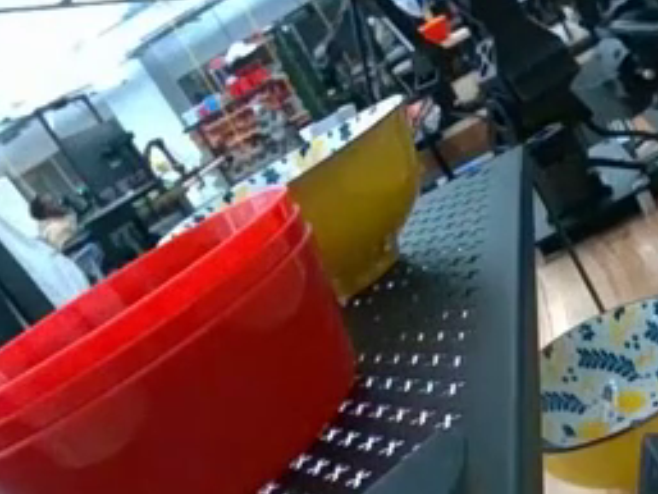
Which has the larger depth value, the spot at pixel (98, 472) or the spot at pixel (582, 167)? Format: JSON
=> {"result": "spot at pixel (582, 167)"}
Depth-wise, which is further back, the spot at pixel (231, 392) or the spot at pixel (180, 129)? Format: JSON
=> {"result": "spot at pixel (180, 129)"}
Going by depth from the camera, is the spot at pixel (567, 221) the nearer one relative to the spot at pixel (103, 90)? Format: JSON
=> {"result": true}
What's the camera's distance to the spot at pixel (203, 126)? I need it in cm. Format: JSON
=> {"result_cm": 438.8}
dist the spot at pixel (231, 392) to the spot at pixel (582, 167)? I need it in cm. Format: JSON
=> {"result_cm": 54.7}
